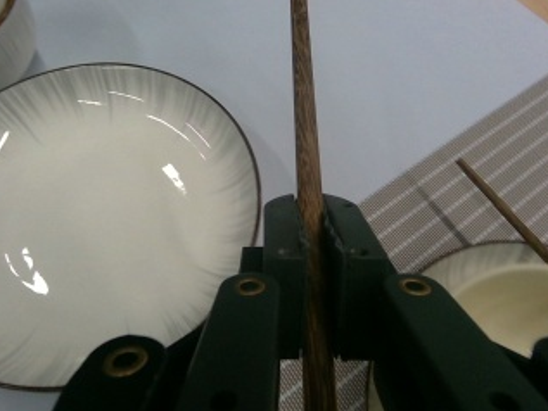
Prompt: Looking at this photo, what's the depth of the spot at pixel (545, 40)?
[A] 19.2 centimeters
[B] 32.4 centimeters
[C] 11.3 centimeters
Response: B

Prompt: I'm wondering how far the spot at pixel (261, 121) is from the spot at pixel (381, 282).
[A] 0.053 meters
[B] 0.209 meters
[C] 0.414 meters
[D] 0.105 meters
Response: B

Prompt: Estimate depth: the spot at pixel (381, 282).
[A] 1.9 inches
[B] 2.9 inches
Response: B

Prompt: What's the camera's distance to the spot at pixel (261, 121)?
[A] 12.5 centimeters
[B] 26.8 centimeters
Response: B

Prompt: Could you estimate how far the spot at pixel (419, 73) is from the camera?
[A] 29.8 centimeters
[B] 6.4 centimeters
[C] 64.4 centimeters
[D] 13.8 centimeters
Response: A

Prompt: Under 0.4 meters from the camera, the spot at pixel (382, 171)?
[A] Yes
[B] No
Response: A

